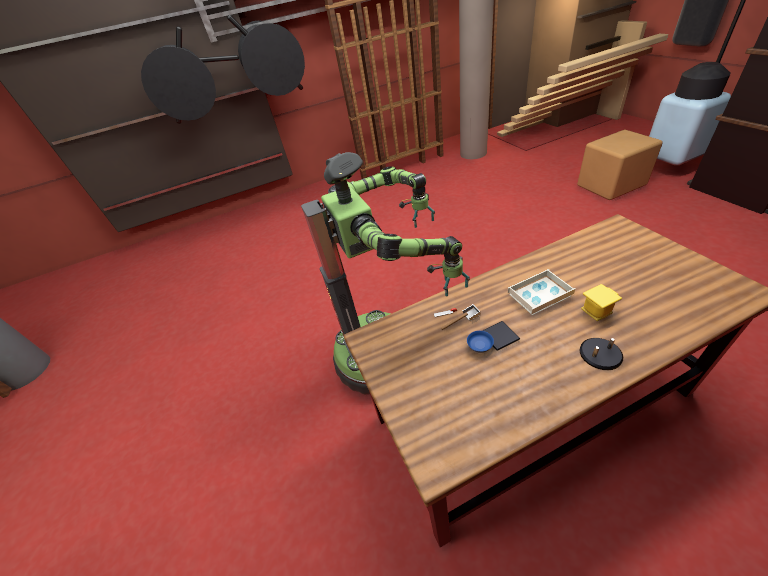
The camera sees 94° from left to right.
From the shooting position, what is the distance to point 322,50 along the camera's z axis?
12.878 ft

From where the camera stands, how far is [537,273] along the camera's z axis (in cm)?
179.0

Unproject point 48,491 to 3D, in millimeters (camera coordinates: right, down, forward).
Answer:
(-2029, 1230, 2168)

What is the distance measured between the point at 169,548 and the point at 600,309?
2386 millimetres

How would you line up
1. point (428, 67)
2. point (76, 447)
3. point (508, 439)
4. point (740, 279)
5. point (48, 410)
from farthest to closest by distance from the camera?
1. point (428, 67)
2. point (48, 410)
3. point (76, 447)
4. point (740, 279)
5. point (508, 439)

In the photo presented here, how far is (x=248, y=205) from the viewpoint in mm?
4565

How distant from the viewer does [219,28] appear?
3.35 m

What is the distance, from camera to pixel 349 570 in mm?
1664

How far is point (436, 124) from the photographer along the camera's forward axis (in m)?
4.51

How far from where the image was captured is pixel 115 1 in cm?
298.3

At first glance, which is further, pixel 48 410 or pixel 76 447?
pixel 48 410

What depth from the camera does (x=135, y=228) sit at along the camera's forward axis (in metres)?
4.19

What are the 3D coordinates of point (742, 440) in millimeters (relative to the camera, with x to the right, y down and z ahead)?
(1809, 770, 1809)

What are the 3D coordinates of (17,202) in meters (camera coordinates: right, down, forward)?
(-3.688, -0.860, 3.607)

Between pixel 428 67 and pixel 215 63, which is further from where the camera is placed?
pixel 428 67

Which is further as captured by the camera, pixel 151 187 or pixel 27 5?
pixel 151 187

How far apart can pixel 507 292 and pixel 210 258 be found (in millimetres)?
3205

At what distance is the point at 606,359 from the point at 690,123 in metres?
3.16

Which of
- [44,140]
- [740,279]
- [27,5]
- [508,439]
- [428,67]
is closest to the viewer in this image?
[508,439]

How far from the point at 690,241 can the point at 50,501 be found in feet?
15.77

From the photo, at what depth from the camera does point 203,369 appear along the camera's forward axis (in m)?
2.69

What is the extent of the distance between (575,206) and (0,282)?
614.6 cm

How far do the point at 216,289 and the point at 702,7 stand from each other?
555.0cm
